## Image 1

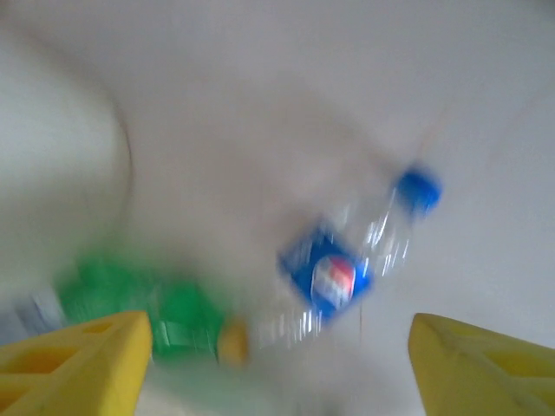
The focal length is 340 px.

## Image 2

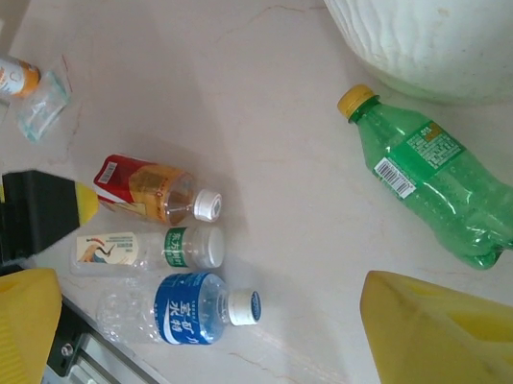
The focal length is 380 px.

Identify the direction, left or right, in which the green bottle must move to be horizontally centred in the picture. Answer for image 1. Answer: Right.
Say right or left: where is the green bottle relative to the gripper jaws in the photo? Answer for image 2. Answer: Right.
